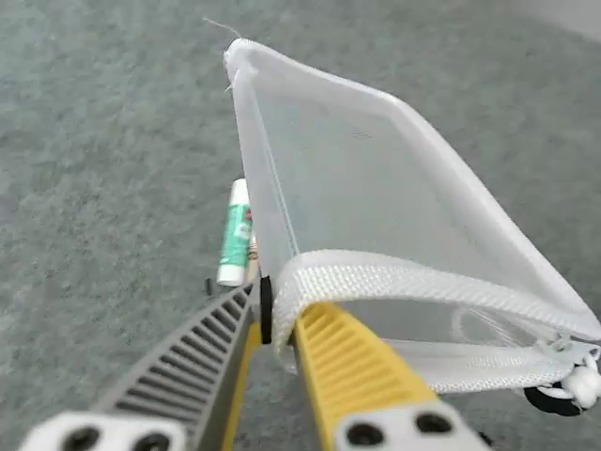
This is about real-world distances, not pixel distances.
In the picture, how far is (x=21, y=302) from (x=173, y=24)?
27.2 centimetres

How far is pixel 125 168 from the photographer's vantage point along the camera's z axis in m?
0.343

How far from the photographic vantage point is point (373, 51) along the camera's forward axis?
47.8cm

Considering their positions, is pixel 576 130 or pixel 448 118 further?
pixel 576 130

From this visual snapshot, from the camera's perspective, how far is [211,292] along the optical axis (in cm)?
33.5

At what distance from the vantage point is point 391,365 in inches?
3.58

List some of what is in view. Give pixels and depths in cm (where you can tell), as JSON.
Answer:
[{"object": "pouch", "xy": [376, 197]}, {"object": "green-and-white glue stick", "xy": [235, 235], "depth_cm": 34.5}]

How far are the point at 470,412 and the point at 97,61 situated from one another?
446 millimetres

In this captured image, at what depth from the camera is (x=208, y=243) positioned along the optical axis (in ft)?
1.140

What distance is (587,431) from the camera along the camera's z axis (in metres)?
0.419

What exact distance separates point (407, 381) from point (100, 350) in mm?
268

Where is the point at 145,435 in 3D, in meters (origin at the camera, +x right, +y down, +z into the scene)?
(-0.024, 0.036, 0.072)

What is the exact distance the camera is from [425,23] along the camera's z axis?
0.521 meters

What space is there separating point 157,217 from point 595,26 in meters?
0.723

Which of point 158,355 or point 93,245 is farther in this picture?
point 93,245

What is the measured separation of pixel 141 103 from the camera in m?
0.365

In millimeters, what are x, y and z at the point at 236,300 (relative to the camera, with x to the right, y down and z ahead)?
(-16, 23, 124)

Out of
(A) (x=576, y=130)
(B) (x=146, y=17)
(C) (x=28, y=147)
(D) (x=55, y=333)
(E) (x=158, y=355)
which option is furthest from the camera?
(A) (x=576, y=130)
